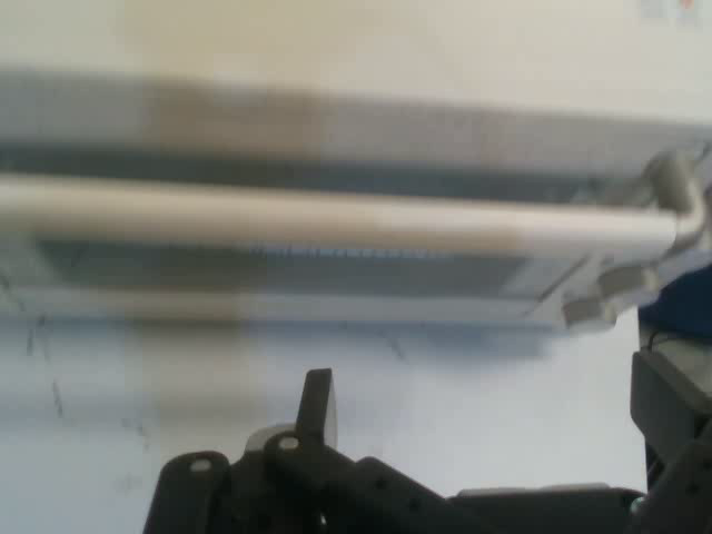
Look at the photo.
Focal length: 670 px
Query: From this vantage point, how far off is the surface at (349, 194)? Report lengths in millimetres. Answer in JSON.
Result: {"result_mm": 344}
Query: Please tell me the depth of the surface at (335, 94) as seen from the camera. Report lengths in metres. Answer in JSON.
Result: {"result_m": 0.275}
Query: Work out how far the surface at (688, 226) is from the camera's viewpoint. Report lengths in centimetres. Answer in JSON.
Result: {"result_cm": 32.0}
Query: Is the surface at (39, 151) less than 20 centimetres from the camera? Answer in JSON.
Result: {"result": false}
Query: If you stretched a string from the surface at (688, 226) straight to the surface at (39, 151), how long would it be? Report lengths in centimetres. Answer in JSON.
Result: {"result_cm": 29.7}
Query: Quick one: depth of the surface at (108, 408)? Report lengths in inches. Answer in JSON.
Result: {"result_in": 20.3}
